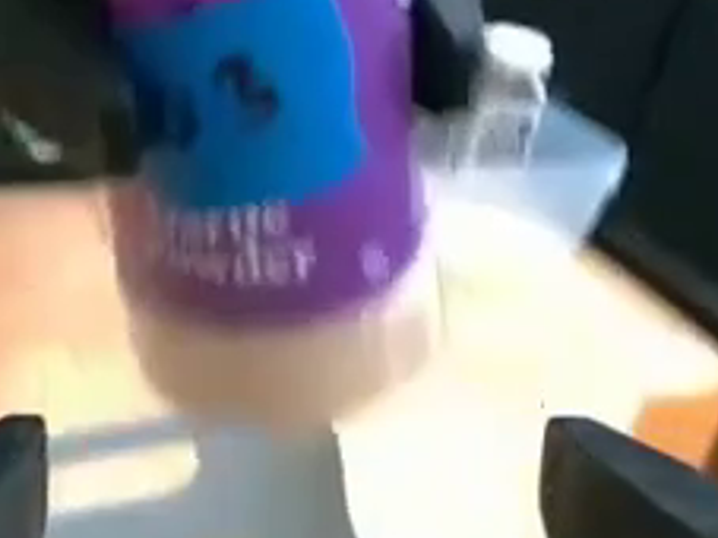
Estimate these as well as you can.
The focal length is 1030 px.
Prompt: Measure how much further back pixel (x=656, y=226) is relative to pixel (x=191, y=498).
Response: 1458 mm

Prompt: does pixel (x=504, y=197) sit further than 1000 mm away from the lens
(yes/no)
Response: No

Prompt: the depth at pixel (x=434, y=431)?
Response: 481 mm

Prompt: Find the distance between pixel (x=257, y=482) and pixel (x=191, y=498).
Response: 23 mm

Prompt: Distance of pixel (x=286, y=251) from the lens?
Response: 111 mm

